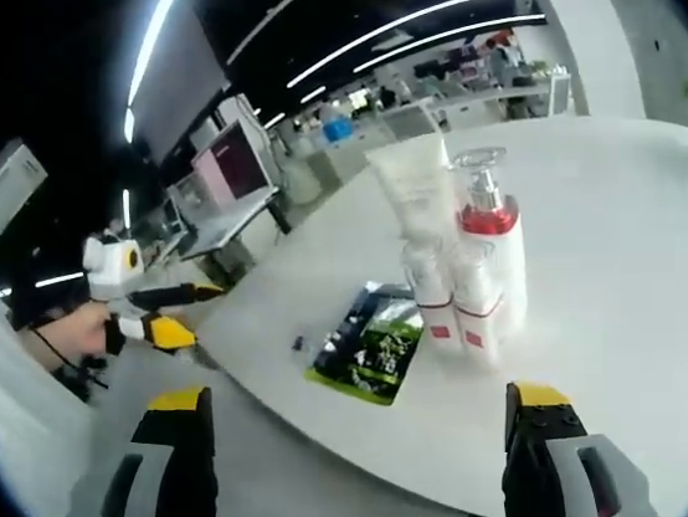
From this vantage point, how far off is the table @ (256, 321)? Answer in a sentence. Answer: The camera is separated from the table @ (256, 321) by 45.5 cm.
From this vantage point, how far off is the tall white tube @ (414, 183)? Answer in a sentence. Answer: The camera is separated from the tall white tube @ (414, 183) by 17.7 cm.
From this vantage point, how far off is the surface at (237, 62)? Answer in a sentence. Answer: The camera is separated from the surface at (237, 62) by 313.5 cm.
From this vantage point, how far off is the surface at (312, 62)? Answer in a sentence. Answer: The camera is separated from the surface at (312, 62) by 377.4 cm.
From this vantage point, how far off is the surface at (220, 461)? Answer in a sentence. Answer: The camera is separated from the surface at (220, 461) by 22.1 cm.
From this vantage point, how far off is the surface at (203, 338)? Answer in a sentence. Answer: The camera is separated from the surface at (203, 338) by 50.2 cm.
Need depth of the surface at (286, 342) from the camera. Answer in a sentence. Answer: The z-distance from the camera to the surface at (286, 342) is 36.2 cm.
